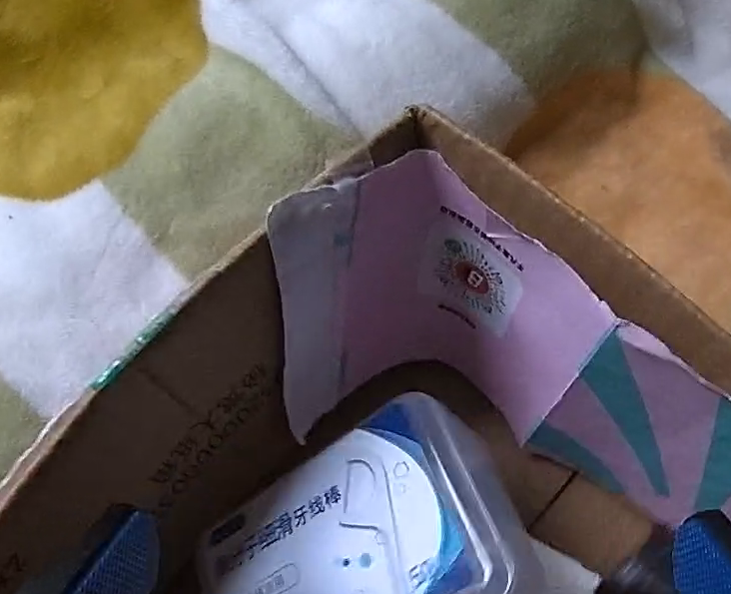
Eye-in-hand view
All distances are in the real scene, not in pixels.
Determine the distance from the spot at pixel (16,264) to the spot at pixel (404,329).
Answer: 13 cm
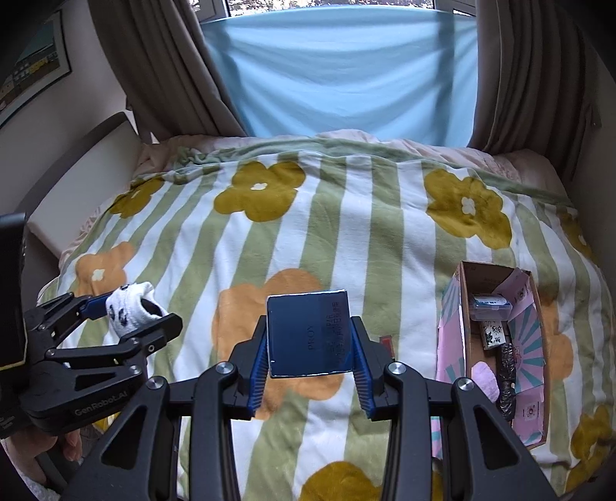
Determine the distance from the spot at pixel (430,244) to the spot at pixel (399,100).
Answer: 70 cm
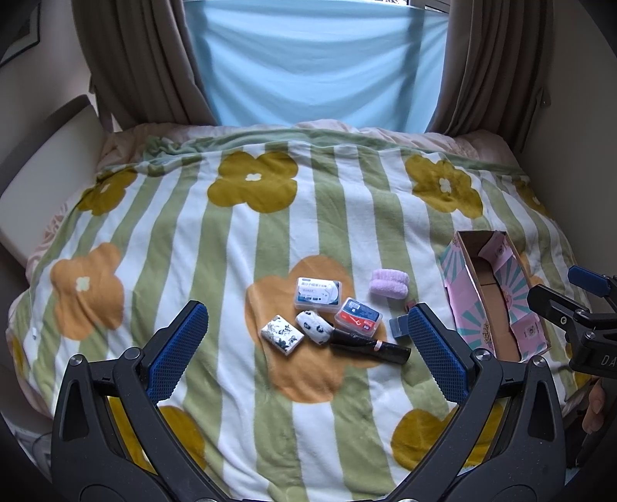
Determine the distance from the spot at pixel (235,165) to the spot at pixel (499,206).
Answer: 85 cm
